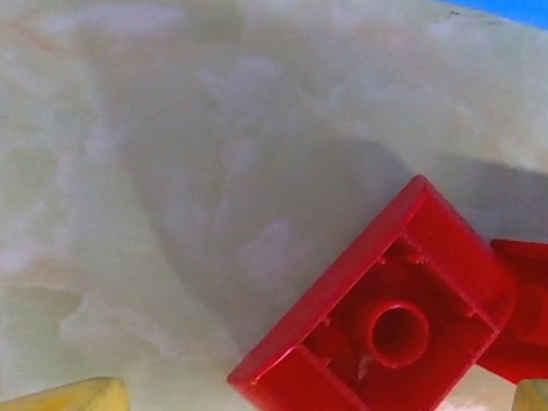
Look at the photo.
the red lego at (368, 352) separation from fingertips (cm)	2
